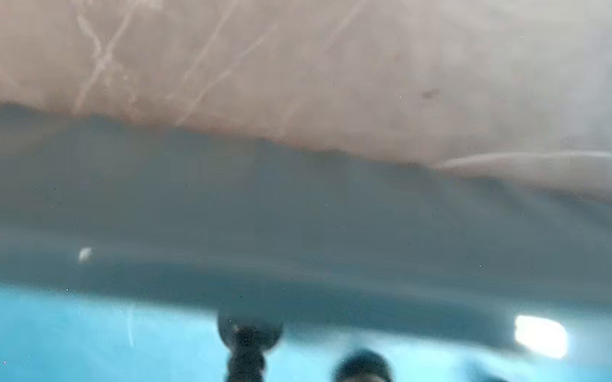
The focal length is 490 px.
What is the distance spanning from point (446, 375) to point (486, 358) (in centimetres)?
1.1

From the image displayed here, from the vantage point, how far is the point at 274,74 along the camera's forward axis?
0.101 meters

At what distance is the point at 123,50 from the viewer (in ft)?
0.324

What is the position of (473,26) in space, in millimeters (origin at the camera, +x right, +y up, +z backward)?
(33, 31, -98)

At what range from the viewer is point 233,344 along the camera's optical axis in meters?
0.112

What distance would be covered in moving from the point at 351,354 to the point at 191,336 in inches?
1.60

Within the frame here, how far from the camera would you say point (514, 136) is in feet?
0.352

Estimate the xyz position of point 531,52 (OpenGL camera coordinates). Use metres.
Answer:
(0.046, 0.026, -0.100)

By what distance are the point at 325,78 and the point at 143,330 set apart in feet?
0.238

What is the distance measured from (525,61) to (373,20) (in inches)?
1.28

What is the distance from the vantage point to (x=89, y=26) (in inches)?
3.82

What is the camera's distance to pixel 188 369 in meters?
0.127

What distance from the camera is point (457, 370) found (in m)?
0.129

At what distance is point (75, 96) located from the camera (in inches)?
4.03

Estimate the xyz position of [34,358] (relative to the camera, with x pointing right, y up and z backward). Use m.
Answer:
(-0.068, -0.039, -0.125)

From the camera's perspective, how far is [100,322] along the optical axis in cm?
12.1
